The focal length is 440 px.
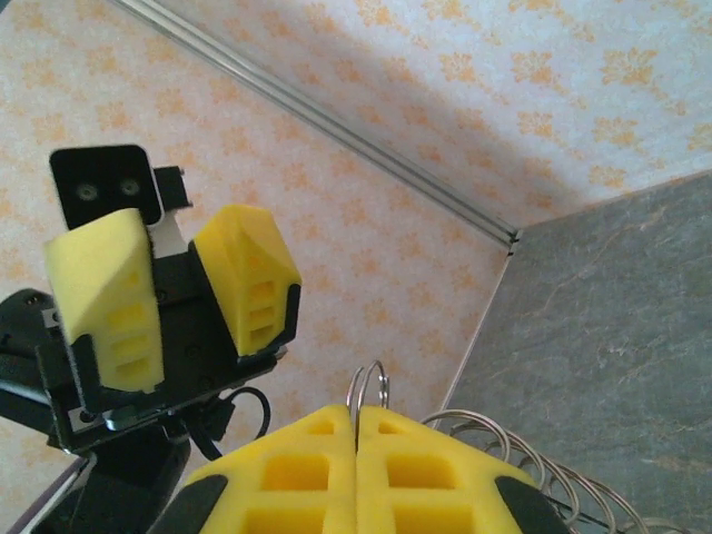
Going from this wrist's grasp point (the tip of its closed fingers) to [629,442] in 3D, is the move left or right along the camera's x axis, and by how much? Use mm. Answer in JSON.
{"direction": "right", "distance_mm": 248}

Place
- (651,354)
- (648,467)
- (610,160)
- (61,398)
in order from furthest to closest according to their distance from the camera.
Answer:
(610,160) > (651,354) > (648,467) > (61,398)

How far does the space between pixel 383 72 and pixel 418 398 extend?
55.8 centimetres

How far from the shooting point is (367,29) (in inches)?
21.54

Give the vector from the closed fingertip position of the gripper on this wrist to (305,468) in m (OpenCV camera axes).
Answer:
(-0.009, -0.001, -0.022)

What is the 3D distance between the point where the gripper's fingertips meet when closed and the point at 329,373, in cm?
69.5

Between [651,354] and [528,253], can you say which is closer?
[651,354]

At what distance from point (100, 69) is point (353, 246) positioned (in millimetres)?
516

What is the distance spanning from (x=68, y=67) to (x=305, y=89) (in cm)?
38.5

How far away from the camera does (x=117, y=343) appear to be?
0.441ft

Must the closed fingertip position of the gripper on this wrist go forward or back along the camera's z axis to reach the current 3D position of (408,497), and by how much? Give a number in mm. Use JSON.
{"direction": "back", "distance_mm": 35}

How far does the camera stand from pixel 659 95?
43.1cm

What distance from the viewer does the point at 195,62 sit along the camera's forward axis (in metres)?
0.75

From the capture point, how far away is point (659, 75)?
41.1cm

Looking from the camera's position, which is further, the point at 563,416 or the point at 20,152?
the point at 20,152

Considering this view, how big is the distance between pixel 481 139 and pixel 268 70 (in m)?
0.39

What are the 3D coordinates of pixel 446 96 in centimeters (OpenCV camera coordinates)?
(11.8, -22.8, 59.2)

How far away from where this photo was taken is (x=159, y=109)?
0.73m

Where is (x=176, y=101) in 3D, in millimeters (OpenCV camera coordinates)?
(-316, -277, 741)

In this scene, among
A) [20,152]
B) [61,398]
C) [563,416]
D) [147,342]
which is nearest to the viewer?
[147,342]

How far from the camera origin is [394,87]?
0.63 meters

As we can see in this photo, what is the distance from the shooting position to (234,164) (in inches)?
29.79

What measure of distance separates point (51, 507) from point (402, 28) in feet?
1.80

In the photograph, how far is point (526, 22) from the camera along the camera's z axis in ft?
1.41

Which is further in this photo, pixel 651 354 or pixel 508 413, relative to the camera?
pixel 508 413

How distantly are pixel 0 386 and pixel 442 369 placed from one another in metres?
0.69

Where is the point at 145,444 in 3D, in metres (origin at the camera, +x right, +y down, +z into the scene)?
(-0.131, 0.110, 0.262)
